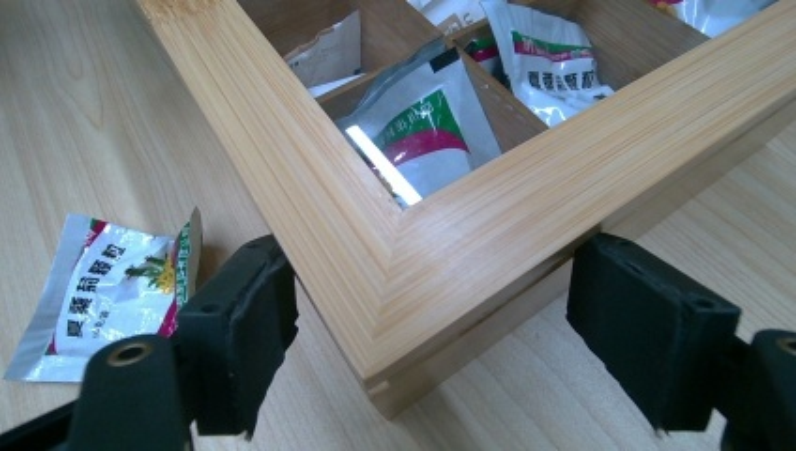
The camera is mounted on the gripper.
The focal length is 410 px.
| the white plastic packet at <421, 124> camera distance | 13.1 centimetres |
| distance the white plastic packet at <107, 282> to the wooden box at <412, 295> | 14.9 centimetres |
